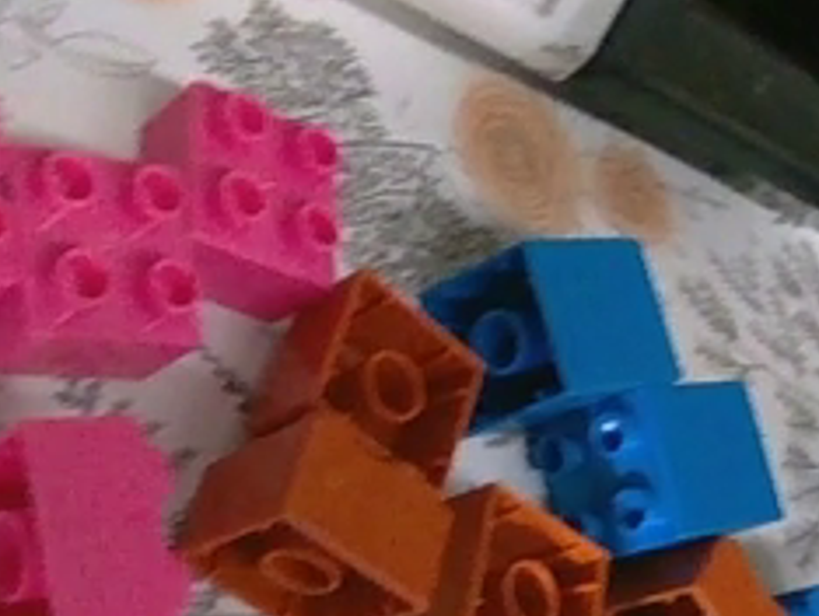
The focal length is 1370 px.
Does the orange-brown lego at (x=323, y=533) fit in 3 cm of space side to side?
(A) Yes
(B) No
B
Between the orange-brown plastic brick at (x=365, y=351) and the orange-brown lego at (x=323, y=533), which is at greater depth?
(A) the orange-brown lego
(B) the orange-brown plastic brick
B
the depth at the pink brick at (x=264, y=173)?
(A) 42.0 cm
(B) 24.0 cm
B
